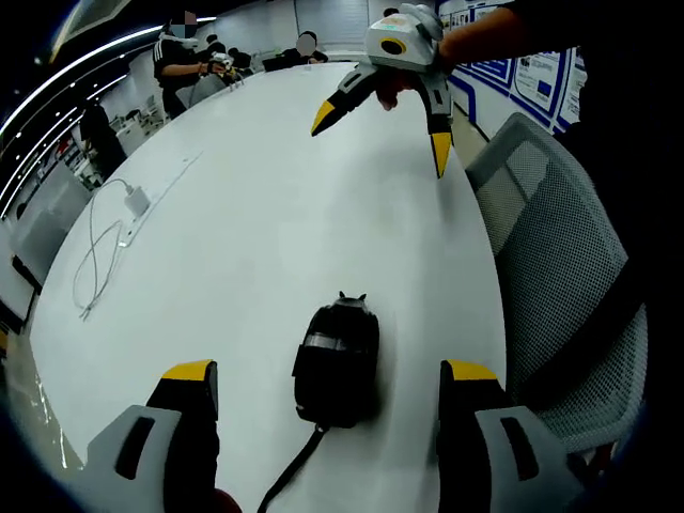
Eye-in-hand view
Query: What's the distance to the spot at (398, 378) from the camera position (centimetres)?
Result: 17.2cm.
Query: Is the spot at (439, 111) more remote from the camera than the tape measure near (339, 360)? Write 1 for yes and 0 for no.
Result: 1
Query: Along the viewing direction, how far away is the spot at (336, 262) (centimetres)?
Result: 24.0cm.
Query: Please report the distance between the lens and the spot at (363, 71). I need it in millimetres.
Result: 202mm.
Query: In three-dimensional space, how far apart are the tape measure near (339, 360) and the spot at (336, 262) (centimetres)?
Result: 14.4cm.
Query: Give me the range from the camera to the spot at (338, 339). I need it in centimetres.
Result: 11.1cm.
